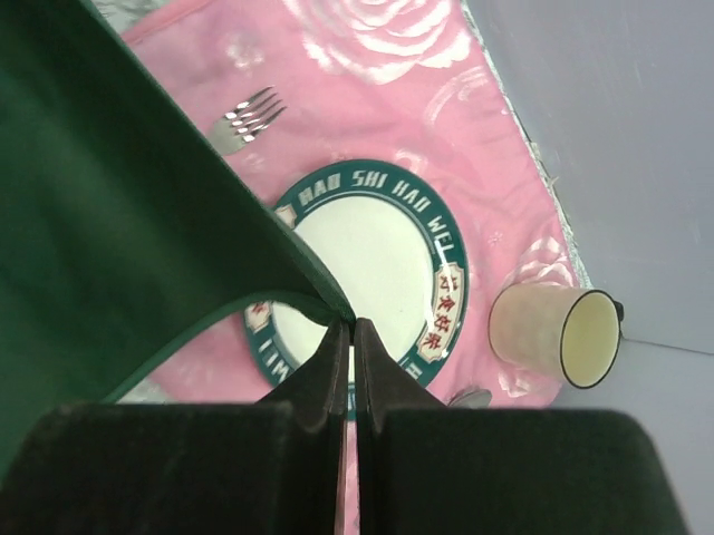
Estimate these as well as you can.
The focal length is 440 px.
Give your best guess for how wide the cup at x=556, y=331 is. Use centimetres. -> 8.1
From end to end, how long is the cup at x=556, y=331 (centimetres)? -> 11.8
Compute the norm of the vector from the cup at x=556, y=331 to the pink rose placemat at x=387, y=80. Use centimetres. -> 24.9
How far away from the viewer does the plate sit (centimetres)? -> 35.2
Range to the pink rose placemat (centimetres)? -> 34.3
